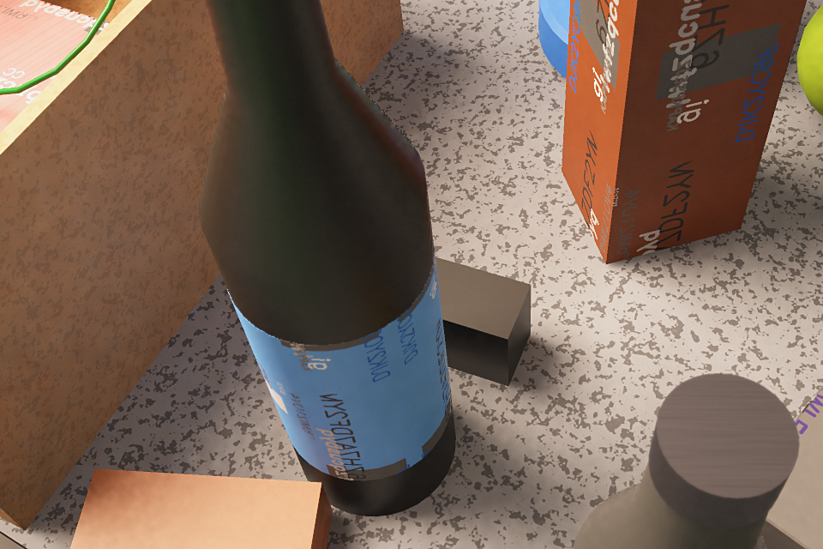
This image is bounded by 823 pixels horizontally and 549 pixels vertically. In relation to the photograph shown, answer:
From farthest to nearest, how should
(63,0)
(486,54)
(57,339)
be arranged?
(63,0) → (486,54) → (57,339)

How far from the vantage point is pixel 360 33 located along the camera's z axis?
59.7 cm

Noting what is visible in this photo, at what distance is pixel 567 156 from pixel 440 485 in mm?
197

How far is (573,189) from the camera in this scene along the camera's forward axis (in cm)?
54.9

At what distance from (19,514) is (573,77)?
33.8 centimetres

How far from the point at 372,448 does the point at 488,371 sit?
10.4cm

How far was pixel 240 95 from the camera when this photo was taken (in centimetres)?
27.5

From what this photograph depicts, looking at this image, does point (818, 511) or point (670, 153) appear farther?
point (670, 153)

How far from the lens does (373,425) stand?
383 mm

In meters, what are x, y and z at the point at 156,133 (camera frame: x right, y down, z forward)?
(-0.117, -0.065, 0.453)

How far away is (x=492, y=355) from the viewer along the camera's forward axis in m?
0.470

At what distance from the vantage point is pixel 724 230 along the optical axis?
20.78 inches

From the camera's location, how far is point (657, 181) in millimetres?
479

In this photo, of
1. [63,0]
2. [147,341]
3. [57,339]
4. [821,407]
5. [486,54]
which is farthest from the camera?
[63,0]

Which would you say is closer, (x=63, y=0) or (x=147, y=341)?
(x=147, y=341)

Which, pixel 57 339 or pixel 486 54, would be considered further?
pixel 486 54

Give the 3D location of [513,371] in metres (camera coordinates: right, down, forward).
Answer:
(0.050, 0.048, 0.488)

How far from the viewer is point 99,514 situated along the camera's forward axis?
1.422 feet

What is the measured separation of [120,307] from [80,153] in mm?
91

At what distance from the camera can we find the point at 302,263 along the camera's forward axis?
301mm

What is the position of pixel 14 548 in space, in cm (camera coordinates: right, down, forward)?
(-16.9, 11.6, 41.9)

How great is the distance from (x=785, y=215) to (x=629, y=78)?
0.168 m

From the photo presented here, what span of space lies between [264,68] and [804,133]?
15.90 inches
